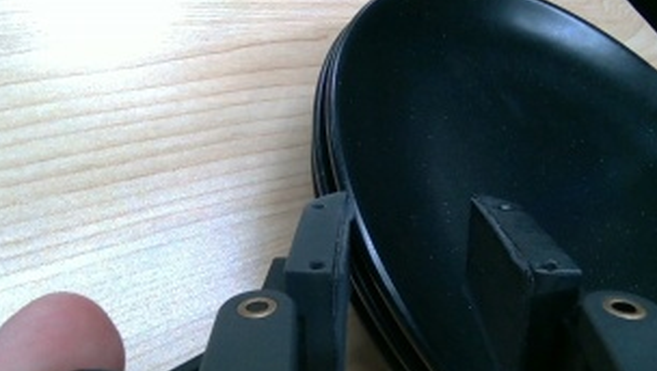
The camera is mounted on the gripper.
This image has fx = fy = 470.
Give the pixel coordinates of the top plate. (560, 132)
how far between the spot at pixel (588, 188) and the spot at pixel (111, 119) 19.1 centimetres.
